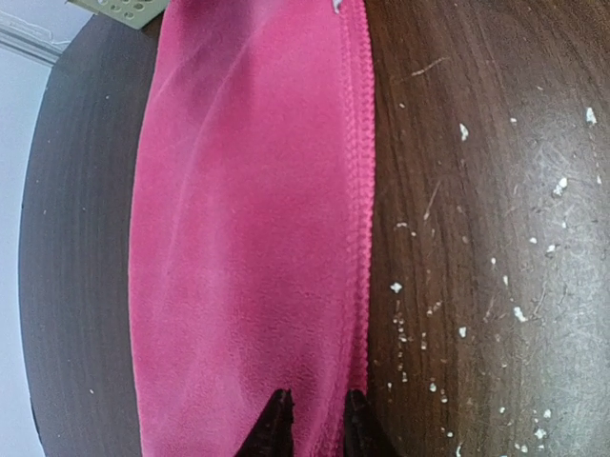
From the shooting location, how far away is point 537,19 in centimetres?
9.2

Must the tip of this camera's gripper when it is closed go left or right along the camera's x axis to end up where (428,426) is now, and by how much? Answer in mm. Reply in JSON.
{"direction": "right", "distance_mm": 42}

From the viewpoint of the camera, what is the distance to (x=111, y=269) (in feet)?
0.648

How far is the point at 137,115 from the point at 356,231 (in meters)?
0.193

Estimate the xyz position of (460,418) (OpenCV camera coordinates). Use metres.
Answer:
(0.054, 0.065, 0.095)

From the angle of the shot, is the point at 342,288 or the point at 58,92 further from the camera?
the point at 58,92

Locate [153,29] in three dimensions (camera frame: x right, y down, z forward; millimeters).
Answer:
(-142, -186, 219)

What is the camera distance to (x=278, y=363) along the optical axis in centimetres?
12.5

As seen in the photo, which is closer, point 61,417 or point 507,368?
point 507,368

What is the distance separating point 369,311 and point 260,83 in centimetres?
11.6

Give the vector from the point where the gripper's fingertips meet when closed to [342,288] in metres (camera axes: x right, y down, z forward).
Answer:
(0.010, -0.034, 0.025)

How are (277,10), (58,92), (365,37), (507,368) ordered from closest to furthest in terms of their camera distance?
(507,368)
(365,37)
(277,10)
(58,92)

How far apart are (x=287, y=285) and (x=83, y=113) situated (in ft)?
1.025

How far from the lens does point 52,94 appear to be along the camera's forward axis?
0.359 m

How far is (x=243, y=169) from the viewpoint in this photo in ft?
0.464

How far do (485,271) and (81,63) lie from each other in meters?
0.492

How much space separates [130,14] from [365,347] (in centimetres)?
31.4

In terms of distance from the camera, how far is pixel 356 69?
0.406 ft

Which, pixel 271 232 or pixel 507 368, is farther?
pixel 271 232

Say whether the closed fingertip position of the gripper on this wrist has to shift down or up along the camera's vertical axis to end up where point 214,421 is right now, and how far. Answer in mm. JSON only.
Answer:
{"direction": "down", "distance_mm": 37}

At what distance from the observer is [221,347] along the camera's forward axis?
0.136 metres

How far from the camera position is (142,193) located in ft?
0.582

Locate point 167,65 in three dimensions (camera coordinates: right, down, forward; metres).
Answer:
(-0.100, -0.119, 0.183)

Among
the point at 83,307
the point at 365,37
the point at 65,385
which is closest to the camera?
the point at 365,37

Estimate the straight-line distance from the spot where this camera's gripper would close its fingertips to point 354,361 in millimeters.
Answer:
25

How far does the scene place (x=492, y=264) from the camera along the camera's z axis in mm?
98

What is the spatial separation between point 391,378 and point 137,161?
0.190 m
